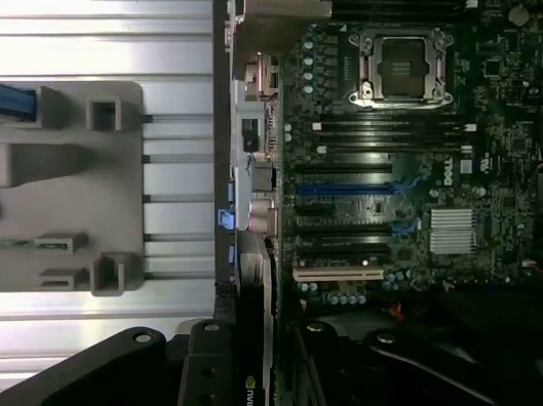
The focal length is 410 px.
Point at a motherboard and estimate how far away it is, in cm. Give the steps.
Position in the image: (401, 122)
Edge pixels: (402, 22), (424, 291)
Apparent size = √((424 - 402)² + (291 - 22)²) = 270 px
Actual size ≈ 26.3 cm
Depth = focal length · actual size / apparent size = 410 · 26.3 / 270 = 39.9 cm
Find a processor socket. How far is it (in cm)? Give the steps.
Position in the image: (401, 61)
Edge pixels: (359, 69), (445, 69)
Apparent size = 445 - 359 = 86 px
Actual size ≈ 8.4 cm
Depth = focal length · actual size / apparent size = 410 · 8.4 / 86 = 40.0 cm
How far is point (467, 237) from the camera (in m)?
0.394
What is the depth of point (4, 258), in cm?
39.4
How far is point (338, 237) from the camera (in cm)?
39.4
